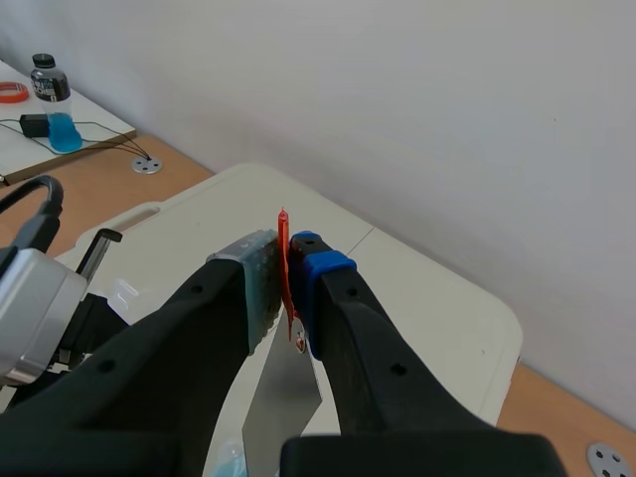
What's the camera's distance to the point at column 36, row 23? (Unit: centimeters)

110.9

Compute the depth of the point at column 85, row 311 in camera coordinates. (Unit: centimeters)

20.1

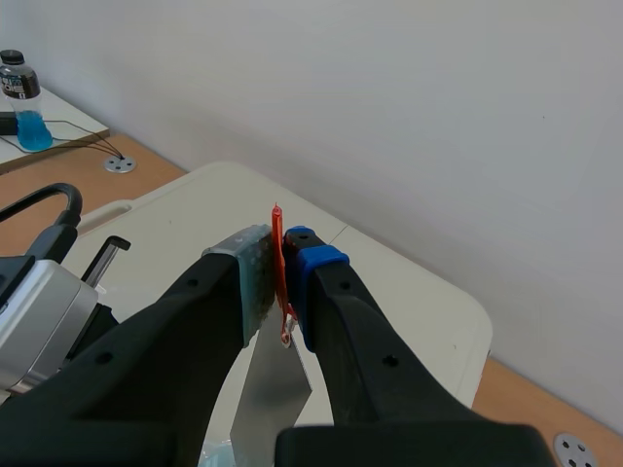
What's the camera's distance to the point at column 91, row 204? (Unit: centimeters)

84.6

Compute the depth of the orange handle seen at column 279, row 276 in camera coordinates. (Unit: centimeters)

12.4

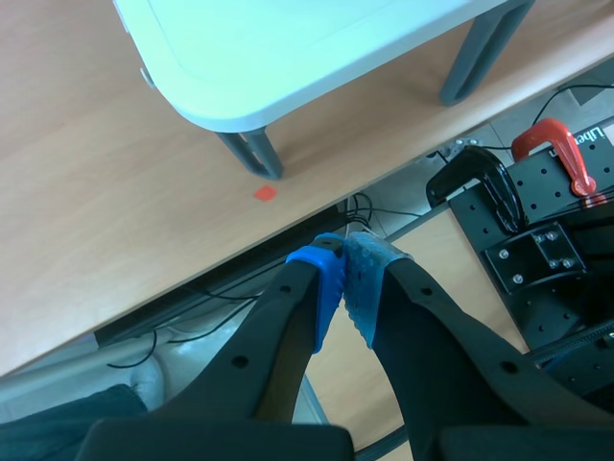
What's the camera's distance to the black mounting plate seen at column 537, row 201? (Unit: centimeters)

42.1

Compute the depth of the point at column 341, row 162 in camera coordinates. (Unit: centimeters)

46.8

